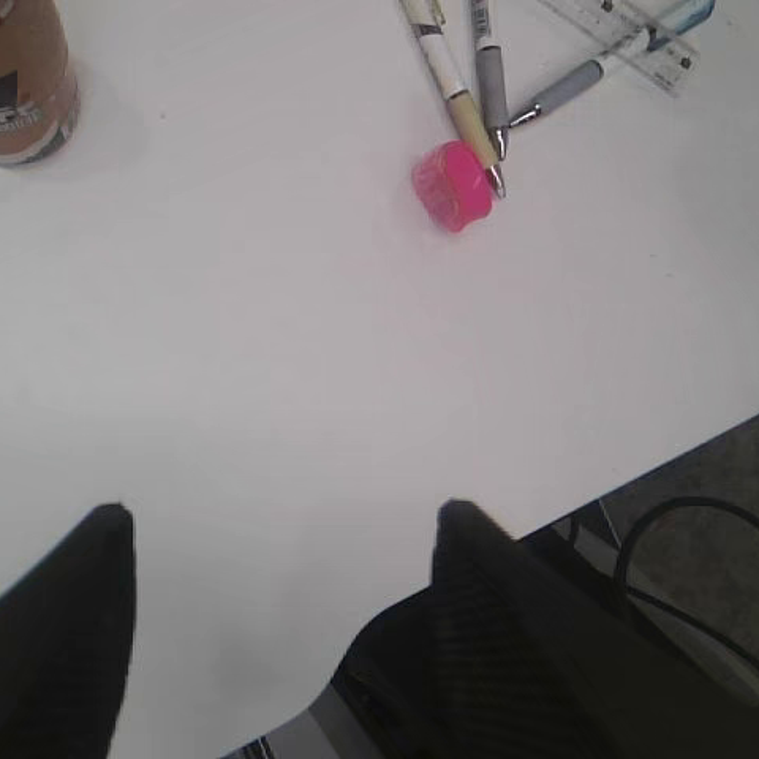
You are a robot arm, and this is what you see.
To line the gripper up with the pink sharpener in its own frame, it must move 0.02 m up.
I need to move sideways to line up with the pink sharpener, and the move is 0.08 m to the right.
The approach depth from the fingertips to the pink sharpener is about 0.26 m.
